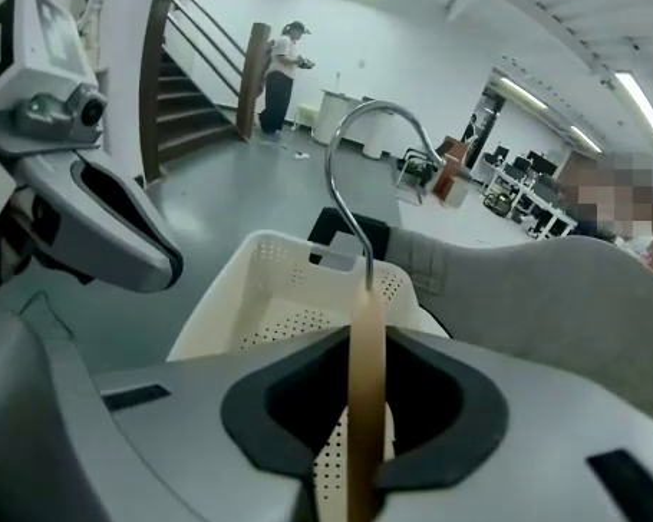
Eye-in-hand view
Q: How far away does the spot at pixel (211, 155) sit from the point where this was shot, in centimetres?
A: The depth is 188.1cm.
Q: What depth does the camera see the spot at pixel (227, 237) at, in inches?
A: It's roughly 50.6in from the lens.
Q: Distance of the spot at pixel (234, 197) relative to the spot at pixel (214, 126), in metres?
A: 1.178m or so.
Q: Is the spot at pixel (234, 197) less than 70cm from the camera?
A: No.
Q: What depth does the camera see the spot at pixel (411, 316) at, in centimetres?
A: The spot at pixel (411, 316) sits about 29.4cm away.
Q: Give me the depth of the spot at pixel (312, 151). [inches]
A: The camera is 101.2in from the spot at pixel (312, 151).
